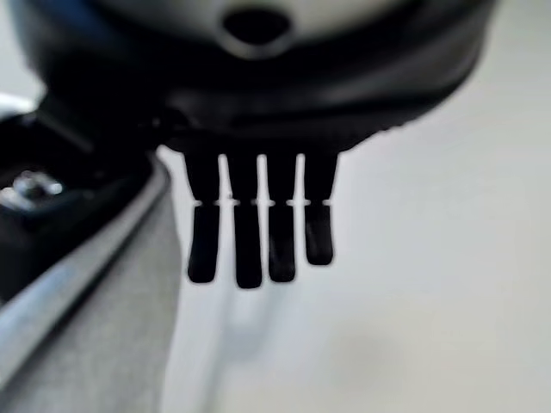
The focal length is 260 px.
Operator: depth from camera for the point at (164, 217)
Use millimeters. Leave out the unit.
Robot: 79
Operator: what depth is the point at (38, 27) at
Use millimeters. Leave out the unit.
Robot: 61
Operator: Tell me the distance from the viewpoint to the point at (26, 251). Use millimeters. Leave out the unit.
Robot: 73
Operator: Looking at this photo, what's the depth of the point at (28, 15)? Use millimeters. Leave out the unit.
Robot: 61
